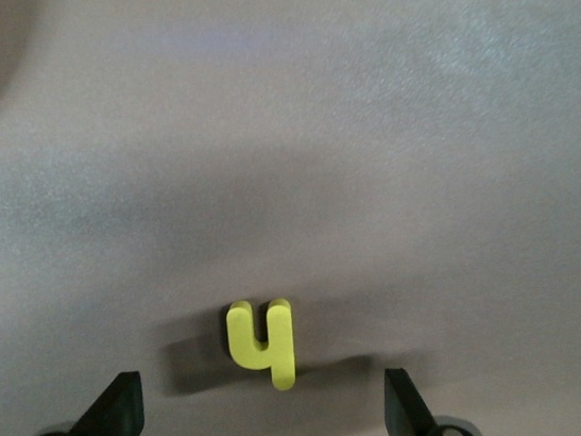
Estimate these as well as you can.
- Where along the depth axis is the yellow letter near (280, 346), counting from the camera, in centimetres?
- 14.7 centimetres
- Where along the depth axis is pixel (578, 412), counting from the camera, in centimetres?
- 16.0 centimetres
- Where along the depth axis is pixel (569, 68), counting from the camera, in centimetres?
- 13.7 centimetres
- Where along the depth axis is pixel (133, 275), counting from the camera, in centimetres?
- 14.9 centimetres
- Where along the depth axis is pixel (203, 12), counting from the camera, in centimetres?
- 13.3 centimetres
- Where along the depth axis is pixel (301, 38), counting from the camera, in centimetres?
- 13.5 centimetres
